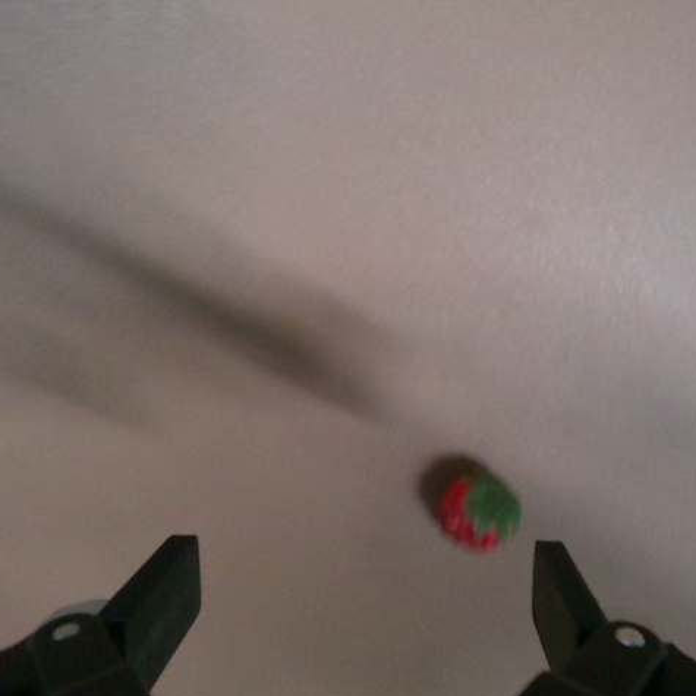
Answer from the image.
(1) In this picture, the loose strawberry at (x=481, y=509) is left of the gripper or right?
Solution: right
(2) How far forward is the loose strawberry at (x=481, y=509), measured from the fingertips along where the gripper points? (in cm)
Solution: 5.4 centimetres
